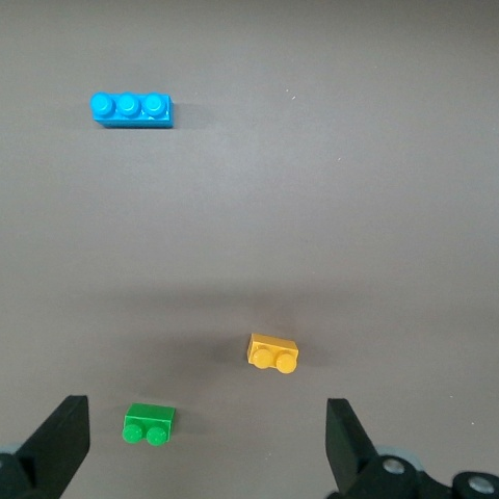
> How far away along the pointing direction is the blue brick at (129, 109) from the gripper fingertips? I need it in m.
0.33 m
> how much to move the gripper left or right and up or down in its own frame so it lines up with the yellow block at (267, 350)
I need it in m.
0.05 m to the right, 0.09 m down
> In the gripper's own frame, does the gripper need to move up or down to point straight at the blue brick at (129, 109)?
up
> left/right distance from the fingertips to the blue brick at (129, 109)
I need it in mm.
116 mm to the left
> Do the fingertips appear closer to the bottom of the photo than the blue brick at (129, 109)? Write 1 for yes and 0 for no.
1
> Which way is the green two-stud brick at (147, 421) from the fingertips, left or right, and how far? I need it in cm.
11 cm to the left
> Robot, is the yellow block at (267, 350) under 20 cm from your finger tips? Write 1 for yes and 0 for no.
0
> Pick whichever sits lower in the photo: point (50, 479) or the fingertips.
point (50, 479)
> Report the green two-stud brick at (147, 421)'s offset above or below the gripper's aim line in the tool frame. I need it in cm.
19 cm down
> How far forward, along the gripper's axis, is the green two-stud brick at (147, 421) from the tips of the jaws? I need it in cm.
35 cm
